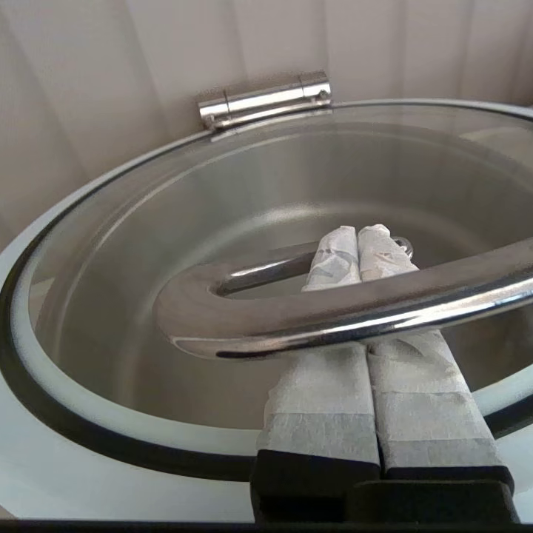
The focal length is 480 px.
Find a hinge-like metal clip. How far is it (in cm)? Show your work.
Pixel: (233, 108)
Endpoints: (199, 114), (330, 86)
Apparent span = sqrt((330 - 199)^2 + (114 - 86)^2) = 134 px
Physical span: about 11.9 cm
Distance from the camera = focal length * physical span / apparent span = 480 * 11.9 / 134 = 42.6 cm
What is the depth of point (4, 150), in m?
0.373
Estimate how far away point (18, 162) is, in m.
0.383
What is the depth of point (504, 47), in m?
0.531
